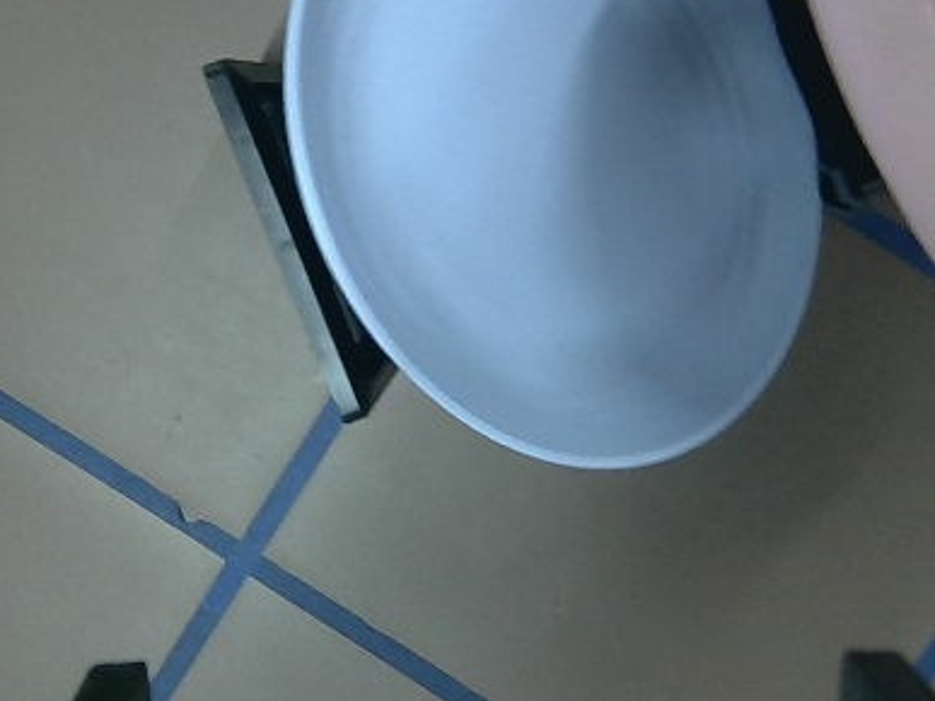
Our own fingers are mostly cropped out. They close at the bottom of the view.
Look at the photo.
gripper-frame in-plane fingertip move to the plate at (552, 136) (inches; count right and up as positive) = (1.4, 3.2)
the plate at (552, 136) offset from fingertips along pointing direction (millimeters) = 211
